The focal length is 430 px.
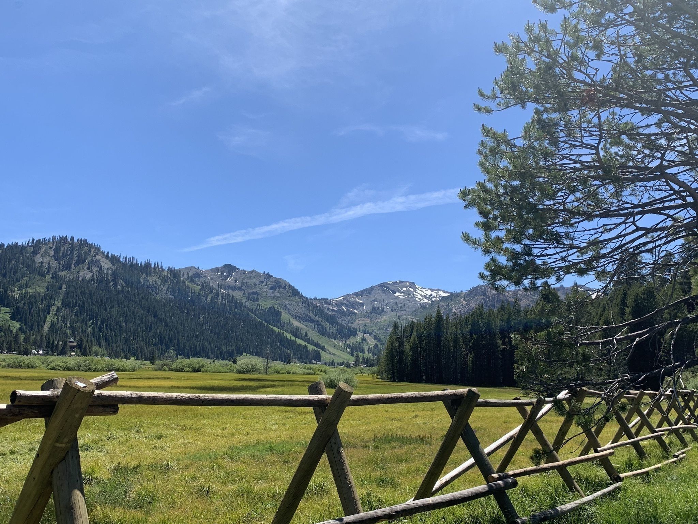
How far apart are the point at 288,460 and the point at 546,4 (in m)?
12.5

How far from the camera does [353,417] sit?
2738 centimetres

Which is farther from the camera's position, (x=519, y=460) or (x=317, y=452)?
(x=519, y=460)

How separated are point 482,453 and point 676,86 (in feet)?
21.3

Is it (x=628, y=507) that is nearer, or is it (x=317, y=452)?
(x=317, y=452)

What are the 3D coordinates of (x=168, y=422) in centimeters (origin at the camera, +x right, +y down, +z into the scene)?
(-988, 878, 2347)

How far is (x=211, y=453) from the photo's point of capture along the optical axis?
1365cm

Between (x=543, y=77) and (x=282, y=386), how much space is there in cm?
6673

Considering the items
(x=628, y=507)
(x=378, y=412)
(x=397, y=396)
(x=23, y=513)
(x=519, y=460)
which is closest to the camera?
(x=23, y=513)

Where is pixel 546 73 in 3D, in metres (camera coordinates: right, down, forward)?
(3.33, -3.18, 7.20)

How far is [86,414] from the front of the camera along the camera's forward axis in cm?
360

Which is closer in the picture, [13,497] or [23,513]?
[23,513]

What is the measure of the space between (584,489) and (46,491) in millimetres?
8566

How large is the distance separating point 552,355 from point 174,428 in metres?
19.6

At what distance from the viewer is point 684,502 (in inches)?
254

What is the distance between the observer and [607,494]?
765 centimetres

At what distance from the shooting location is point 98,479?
9672mm

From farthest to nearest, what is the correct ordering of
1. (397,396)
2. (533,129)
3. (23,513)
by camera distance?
(533,129), (397,396), (23,513)

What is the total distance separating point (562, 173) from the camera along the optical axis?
23.8 feet

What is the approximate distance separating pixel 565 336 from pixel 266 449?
1078 centimetres

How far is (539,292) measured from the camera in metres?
8.02

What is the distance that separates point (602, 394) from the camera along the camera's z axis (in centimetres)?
706

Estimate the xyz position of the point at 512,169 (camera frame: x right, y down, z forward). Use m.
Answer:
(2.97, -1.67, 7.77)
